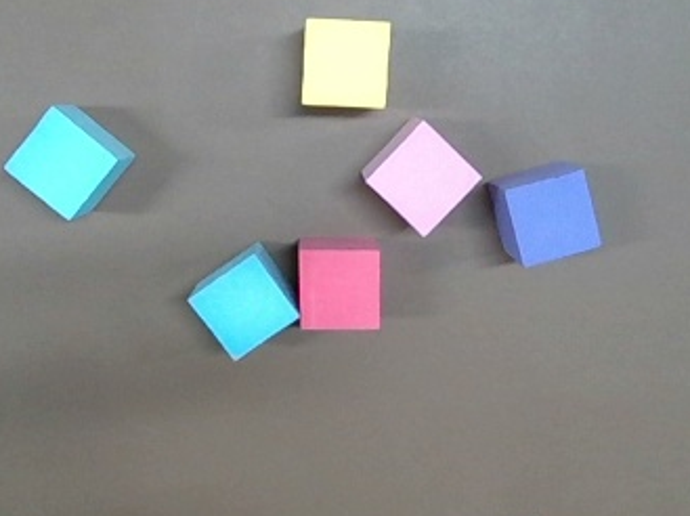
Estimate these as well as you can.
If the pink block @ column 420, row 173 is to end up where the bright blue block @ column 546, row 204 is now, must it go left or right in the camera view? right
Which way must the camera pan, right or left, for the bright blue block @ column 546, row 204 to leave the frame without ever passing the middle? left
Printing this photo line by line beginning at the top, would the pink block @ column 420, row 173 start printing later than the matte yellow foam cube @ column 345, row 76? yes
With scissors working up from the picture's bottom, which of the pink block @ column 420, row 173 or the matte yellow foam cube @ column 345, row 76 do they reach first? the pink block
